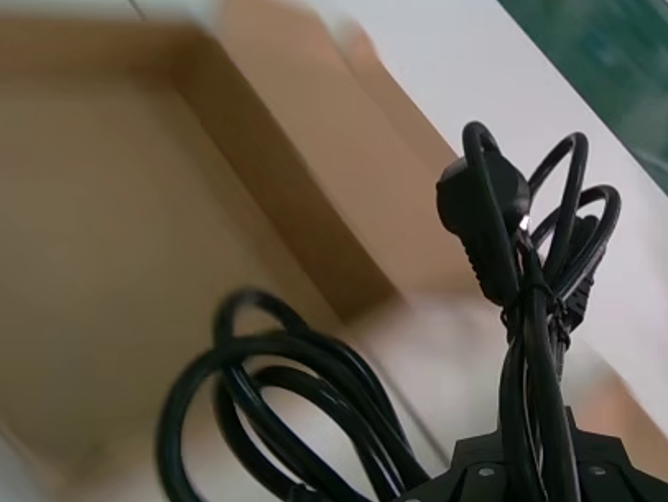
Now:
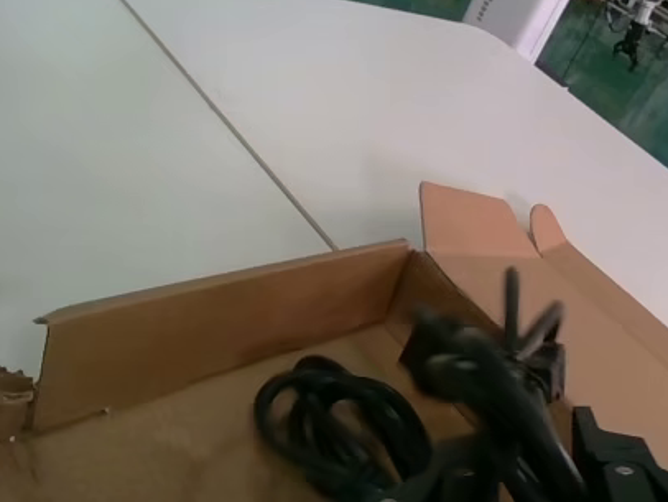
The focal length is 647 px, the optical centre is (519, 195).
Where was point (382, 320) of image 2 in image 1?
[174, 82]
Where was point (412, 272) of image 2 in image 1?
[199, 51]
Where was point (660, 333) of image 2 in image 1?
[438, 146]
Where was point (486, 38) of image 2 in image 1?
out of view
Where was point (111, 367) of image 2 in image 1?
out of view
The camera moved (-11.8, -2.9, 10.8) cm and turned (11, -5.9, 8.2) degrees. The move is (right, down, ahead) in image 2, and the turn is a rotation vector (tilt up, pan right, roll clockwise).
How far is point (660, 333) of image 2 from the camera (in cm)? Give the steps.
In image 1: (438, 146)
Lens distortion: small
With the camera's turn undone = (438, 146) rotated by (-11, 5.9, -8.2) degrees = (508, 278)
Parallax in x = 508 - 660 = -152 px
Pixels from centre = 508 - 519 = -11 px
Depth = (focal length × move right - pixels from centre × move ahead) / parallax = (647 × (-11.8) - (-11) × 10.8) / (-152) = (-7634.6 - (-118.8)) / (-152) = -7515.8 / (-152) = 49.4 cm
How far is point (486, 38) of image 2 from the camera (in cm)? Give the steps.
In image 1: out of view, so can't triangulate
Depth by eye ≈ 96.0 cm
